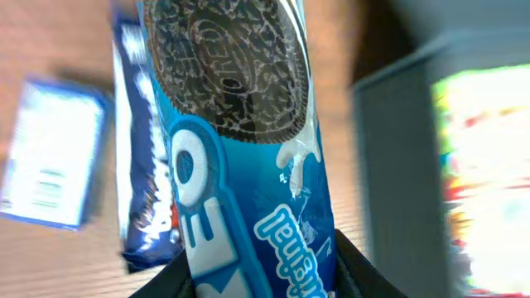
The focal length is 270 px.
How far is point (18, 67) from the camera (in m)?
0.159
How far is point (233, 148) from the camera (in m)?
0.062
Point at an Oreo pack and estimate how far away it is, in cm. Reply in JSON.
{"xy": [233, 79], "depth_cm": 6.3}
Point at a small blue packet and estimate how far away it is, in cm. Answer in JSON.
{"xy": [150, 234], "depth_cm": 14.7}
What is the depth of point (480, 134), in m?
0.179
